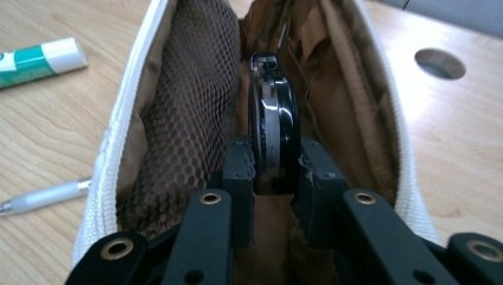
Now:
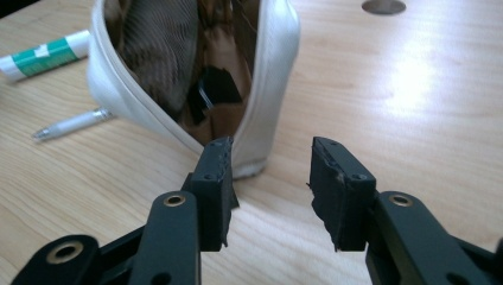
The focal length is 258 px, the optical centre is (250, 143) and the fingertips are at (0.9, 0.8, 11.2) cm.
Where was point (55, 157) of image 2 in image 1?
[18, 251]
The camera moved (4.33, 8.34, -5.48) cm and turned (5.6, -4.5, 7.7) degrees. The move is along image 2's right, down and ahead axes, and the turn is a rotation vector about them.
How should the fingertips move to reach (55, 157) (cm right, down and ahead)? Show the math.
Same point in image 1: (18, 251)
Lens distortion: small
With the camera's turn undone = (18, 251) rotated by (-5.6, 4.5, -7.7) degrees = (59, 303)
Shift in y = 303 - 157 = 146 px
Pixels from centre = 303 - 143 = 160 px
Depth = (focal length × move down - pixels from centre × move ahead) / shift = (258 × 8.34 - 160 × (-5.48)) / 146 = (2151.72 - (-876.8)) / 146 = 3028.52 / 146 = 20.7 cm
Right of the camera = (x - centre x) × depth / focal length = (55 - 250) × 20.7 / 258 = -15.6 cm
Down from the camera = (y - centre y) × depth / focal length = (157 - 143) × 20.7 / 258 = 1.1 cm
Offset = (right, down, depth) - fingertips = (-15.6, 1.1, 20.7) - (0.9, 0.8, 11.2) = (-16.5, 0.3, 9.5) cm
Between the fingers? no
